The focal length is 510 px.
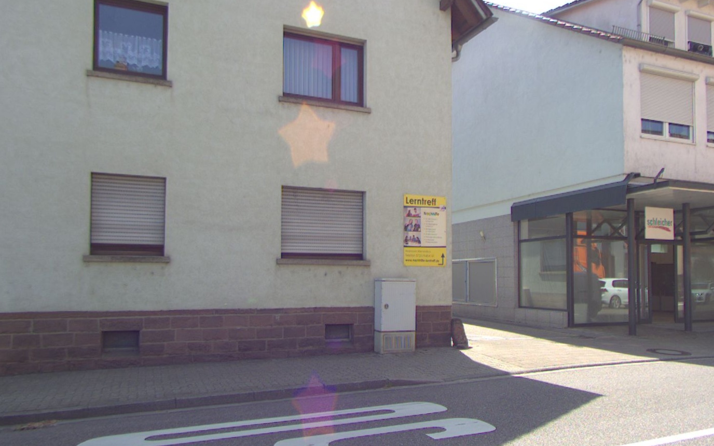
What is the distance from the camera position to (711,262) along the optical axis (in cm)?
1759

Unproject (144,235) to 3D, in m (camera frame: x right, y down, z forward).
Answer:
(-3.65, 0.20, 8.59)

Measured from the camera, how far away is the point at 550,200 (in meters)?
14.7

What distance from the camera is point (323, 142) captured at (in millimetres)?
9853

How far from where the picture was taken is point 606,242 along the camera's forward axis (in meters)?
15.1

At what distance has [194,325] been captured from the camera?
8.61 m

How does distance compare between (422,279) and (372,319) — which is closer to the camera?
(372,319)

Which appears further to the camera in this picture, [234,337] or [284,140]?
[284,140]

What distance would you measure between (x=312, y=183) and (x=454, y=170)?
10.7 m

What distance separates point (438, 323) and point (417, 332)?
52 centimetres

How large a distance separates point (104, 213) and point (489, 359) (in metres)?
7.02

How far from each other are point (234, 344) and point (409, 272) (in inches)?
148

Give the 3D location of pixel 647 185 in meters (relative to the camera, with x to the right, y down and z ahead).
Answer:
(6.64, -0.81, 12.17)

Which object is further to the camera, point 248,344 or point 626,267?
point 626,267

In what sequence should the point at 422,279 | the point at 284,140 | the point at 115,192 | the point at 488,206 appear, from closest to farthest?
the point at 115,192
the point at 284,140
the point at 422,279
the point at 488,206

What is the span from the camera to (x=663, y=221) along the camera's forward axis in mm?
13811

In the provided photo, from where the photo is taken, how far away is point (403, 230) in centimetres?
1044

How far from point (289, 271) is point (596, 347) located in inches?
251

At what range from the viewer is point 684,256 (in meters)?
13.8

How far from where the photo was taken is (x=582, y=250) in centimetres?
1481

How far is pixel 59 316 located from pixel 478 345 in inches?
299

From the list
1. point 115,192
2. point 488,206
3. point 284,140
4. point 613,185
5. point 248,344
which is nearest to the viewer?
point 115,192

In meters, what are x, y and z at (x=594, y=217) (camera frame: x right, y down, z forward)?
(8.54, -0.19, 18.94)
